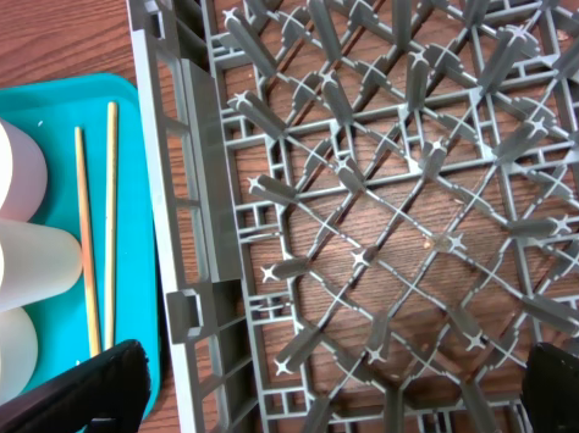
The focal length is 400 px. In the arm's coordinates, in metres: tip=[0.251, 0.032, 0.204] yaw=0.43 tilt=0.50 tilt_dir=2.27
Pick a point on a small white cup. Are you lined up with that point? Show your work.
Small white cup: at (14, 260)
Spot straight below the gripper: (375, 278)
Offset right in the image ≈ -0.245 m
Offset up in the image ≈ 0.013 m
Image right, in the arm's axes = (cos(yaw), sin(yaw)) = (cos(0.43), sin(0.43)) = (0.909, 0.417)
Image up, in the arm's axes = (-sin(yaw), cos(yaw)) = (-0.417, 0.909)
Move = offset right × image right + offset up × image up = -0.245 × (0.909, 0.417) + 0.013 × (-0.417, 0.909) = (-0.228, -0.090) m
Goal = tip + move = (0.251, 0.032) + (-0.228, -0.090) = (0.023, -0.058) m
Length of the move = √((-0.228)² + (-0.090)²) = 0.245 m
Lined up (within 0.02 m)? 0.245 ≥ 0.02, so no
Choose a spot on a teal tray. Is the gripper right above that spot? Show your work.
Teal tray: at (49, 107)
Spot straight below the gripper: (375, 278)
Offset right in the image ≈ -0.302 m
Offset up in the image ≈ 0.150 m
Image right, in the arm's axes = (cos(yaw), sin(yaw)) = (cos(0.43), sin(0.43)) = (0.909, 0.417)
Image up, in the arm's axes = (-sin(yaw), cos(yaw)) = (-0.417, 0.909)
Move = offset right × image right + offset up × image up = -0.302 × (0.909, 0.417) + 0.150 × (-0.417, 0.909) = (-0.337, 0.010) m
Goal = tip + move = (0.251, 0.032) + (-0.337, 0.010) = (-0.086, 0.042) m
Length of the move = √((-0.337)² + 0.010²) = 0.337 m
Lined up (within 0.02 m)? 0.337 ≥ 0.02, so no
